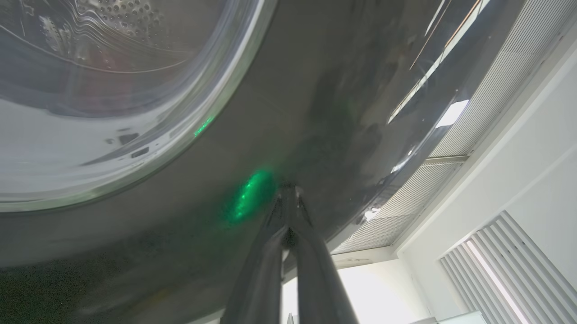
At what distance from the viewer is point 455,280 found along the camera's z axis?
6.576 feet

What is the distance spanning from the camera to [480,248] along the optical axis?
1.828 metres

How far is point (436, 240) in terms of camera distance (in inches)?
85.70

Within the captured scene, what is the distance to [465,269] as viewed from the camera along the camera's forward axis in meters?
1.922

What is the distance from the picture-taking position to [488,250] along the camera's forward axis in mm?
1771

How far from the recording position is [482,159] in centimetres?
177.9

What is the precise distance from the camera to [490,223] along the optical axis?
1.759 m

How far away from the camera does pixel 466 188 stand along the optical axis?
6.244 feet
